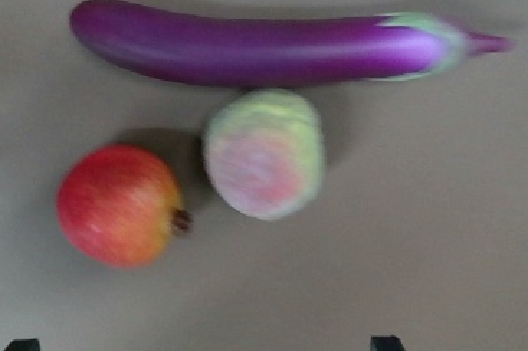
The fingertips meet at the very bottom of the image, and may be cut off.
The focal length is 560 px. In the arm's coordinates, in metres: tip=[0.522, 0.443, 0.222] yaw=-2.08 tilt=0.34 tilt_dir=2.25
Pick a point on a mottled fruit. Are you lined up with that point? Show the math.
Mottled fruit: at (265, 154)
Spot straight below the gripper: (258, 133)
Gap right in the picture: about 0.004 m
Gap up in the picture: about -0.011 m
Picture right, in the arm's axes = (cos(yaw), sin(yaw)) = (cos(-2.08), sin(-2.08)) = (-0.487, -0.873)
Picture up, in the arm's axes = (-sin(yaw), cos(yaw)) = (0.873, -0.487)
Move = gap right * picture right + gap up * picture up = 0.004 * (-0.487, -0.873) + (-0.011) * (0.873, -0.487) = (-0.012, 0.002) m
New position = tip + move = (0.522, 0.443) + (-0.012, 0.002) = (0.510, 0.445) m
Length of the move = sqrt((-0.012)^2 + 0.002^2) = 0.012 m
Lined up (within 0.02 m)? 0.012 < 0.02, so yes
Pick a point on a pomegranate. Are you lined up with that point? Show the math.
Pomegranate: at (120, 207)
Spot straight below the gripper: (258, 133)
Gap right in the picture: about -0.083 m
Gap up in the picture: about -0.050 m
Picture right, in the arm's axes = (cos(yaw), sin(yaw)) = (cos(-2.08), sin(-2.08)) = (-0.487, -0.873)
Picture up, in the arm's axes = (-sin(yaw), cos(yaw)) = (0.873, -0.487)
Move = gap right * picture right + gap up * picture up = -0.083 * (-0.487, -0.873) + (-0.050) * (0.873, -0.487) = (-0.003, 0.097) m
New position = tip + move = (0.522, 0.443) + (-0.003, 0.097) = (0.519, 0.540) m
Length of the move = sqrt((-0.003)^2 + 0.097^2) = 0.097 m
Lined up (within 0.02 m)? 0.097 >= 0.02, so no
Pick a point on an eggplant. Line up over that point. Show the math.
Eggplant: at (268, 48)
Spot straight below the gripper: (258, 133)
Gap right in the picture: about 0.003 m
Gap up in the picture: about 0.042 m
Picture right, in the arm's axes = (cos(yaw), sin(yaw)) = (cos(-2.08), sin(-2.08)) = (-0.487, -0.873)
Picture up, in the arm's axes = (-sin(yaw), cos(yaw)) = (0.873, -0.487)
Move = gap right * picture right + gap up * picture up = 0.003 * (-0.487, -0.873) + 0.042 * (0.873, -0.487) = (0.035, -0.023) m
New position = tip + move = (0.522, 0.443) + (0.035, -0.023) = (0.557, 0.420) m
Length of the move = sqrt(0.035^2 + (-0.023)^2) = 0.042 m
Already lined up (within 0.02 m)? 0.042 >= 0.02, so no
